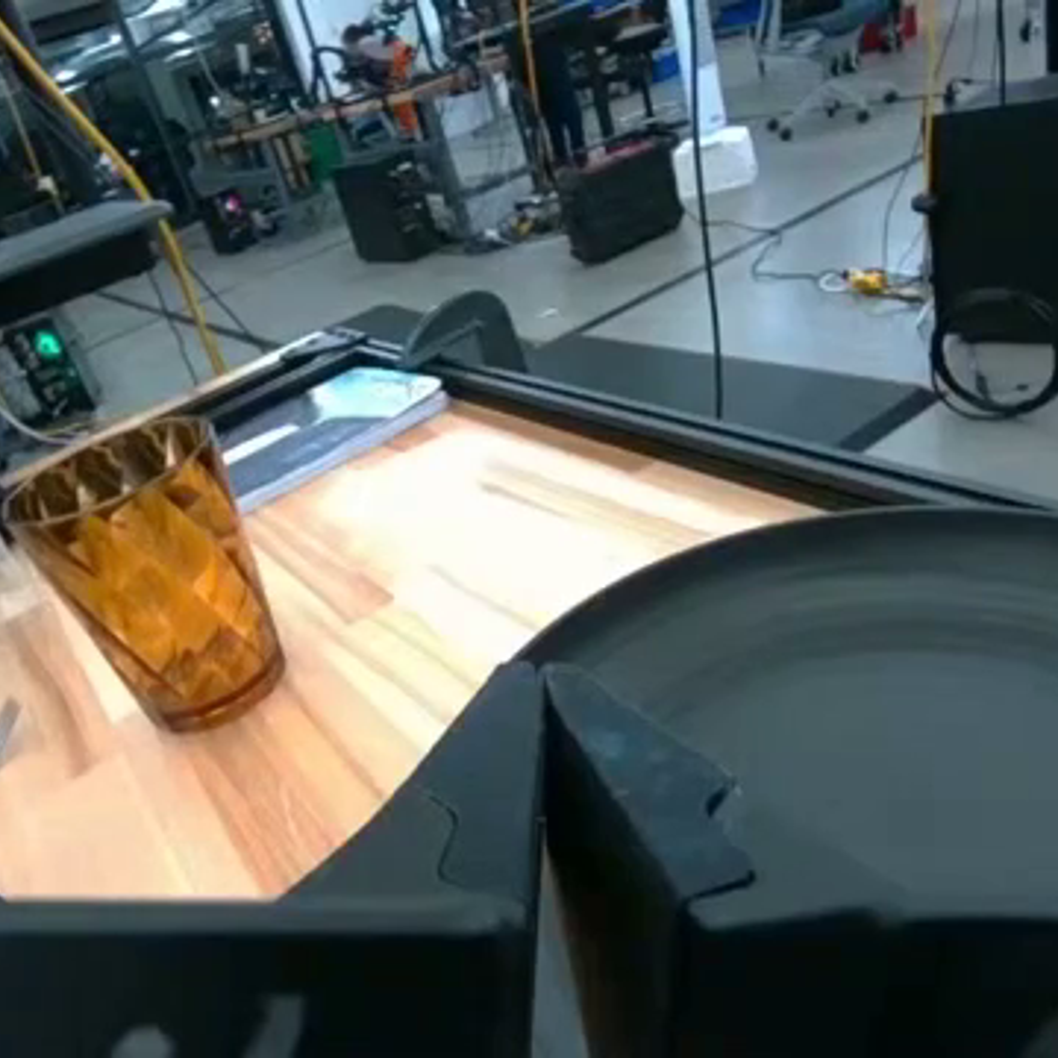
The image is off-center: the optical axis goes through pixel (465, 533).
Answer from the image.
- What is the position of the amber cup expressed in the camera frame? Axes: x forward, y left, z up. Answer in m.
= (0.355, 0.127, 0.008)
